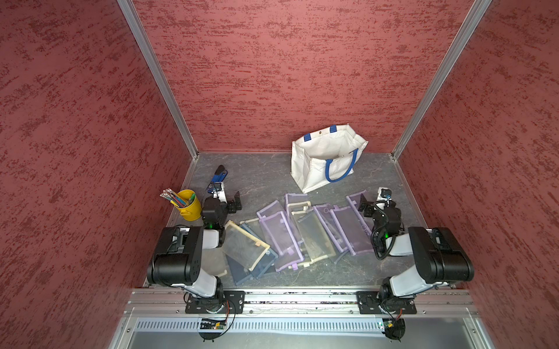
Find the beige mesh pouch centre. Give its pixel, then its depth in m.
(317, 245), 0.850 m
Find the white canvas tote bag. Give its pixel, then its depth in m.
(330, 153), 1.144 m
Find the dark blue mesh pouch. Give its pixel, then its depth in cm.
(241, 275), 80.6 cm
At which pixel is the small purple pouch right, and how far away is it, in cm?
(354, 199), 102.2 cm
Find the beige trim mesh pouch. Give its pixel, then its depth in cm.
(246, 249), 88.4 cm
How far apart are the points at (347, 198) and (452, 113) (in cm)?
55.6
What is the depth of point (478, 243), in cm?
74.2
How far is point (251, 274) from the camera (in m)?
0.792
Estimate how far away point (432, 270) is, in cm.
45.6
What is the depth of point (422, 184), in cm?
103.0
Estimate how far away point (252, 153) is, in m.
1.247
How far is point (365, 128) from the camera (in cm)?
112.2
